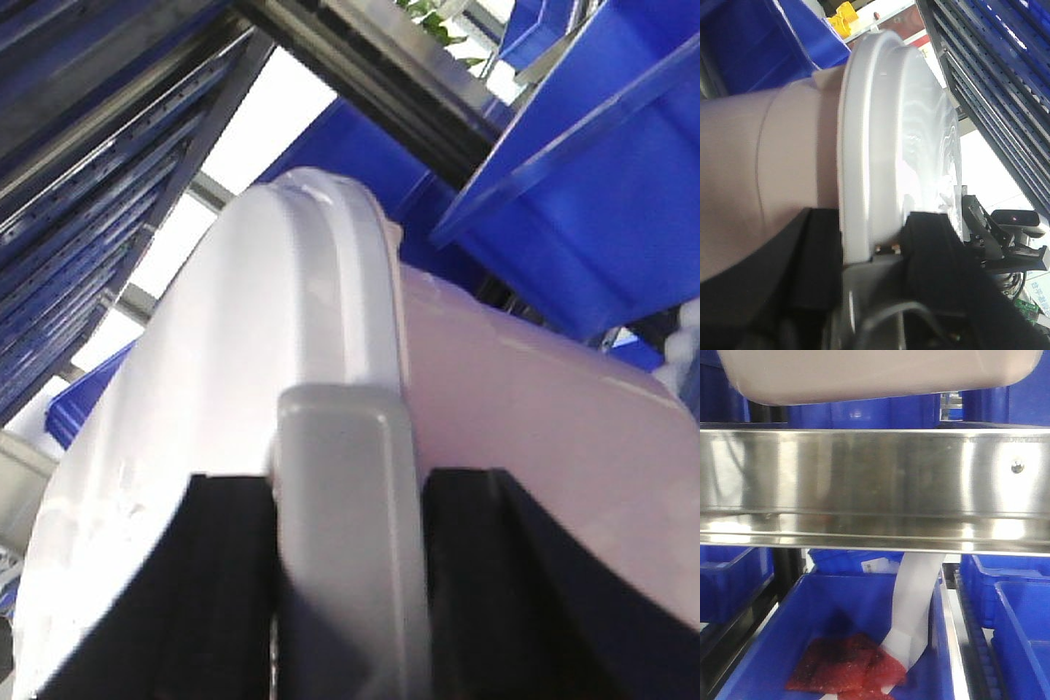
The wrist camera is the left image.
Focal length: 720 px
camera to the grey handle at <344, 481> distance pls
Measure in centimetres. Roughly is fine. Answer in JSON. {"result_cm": 10}
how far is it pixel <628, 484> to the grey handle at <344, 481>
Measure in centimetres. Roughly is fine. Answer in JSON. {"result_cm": 11}
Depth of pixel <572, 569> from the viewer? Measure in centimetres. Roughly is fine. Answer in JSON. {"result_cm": 8}
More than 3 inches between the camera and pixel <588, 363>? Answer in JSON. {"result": true}
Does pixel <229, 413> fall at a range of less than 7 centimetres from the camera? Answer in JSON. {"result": false}
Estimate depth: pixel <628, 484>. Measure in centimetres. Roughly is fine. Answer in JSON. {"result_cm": 18}
